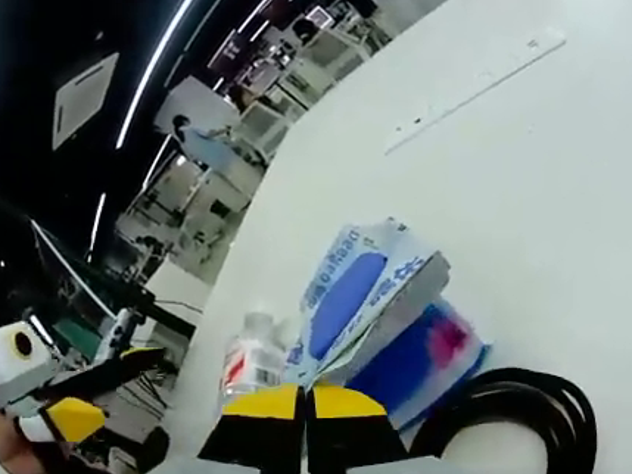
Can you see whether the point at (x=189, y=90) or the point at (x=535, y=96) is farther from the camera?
the point at (x=189, y=90)

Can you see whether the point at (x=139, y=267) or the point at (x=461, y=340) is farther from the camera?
the point at (x=139, y=267)

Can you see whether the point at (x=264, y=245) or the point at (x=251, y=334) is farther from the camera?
the point at (x=264, y=245)

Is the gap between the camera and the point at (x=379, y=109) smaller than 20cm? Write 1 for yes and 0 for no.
0

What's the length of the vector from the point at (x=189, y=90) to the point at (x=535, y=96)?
about 568.4cm

